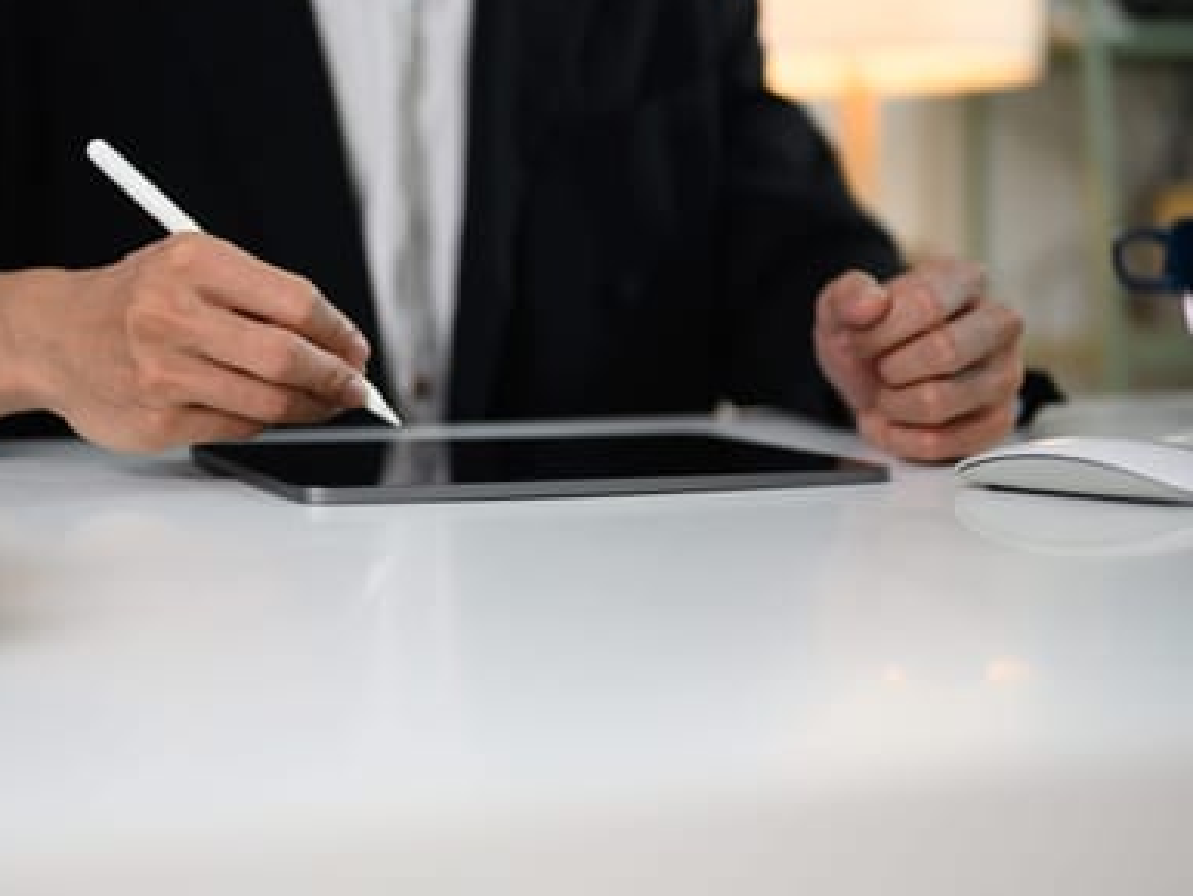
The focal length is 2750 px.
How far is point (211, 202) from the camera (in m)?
1.354
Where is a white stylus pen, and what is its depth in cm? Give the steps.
Position in the image: (190, 224)
Edges: (91, 143), (403, 424)
Apparent size = √((403 − 91)² + (424 − 143)²) = 420 px
Real size ≈ 14.9 cm
Depth = focal length × real size ÷ apparent size = 2750 × 14.9 ÷ 420 = 97.6 cm
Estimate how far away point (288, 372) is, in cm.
91.5
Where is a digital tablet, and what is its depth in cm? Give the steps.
Position in the image: (520, 468)
Edges: (199, 461), (885, 468)
Apparent size = √((885 − 199)² + (468 − 461)²) = 686 px
Real size ≈ 23.7 cm
Depth = focal length × real size ÷ apparent size = 2750 × 23.7 ÷ 686 = 95.0 cm
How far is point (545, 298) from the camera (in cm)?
141.8
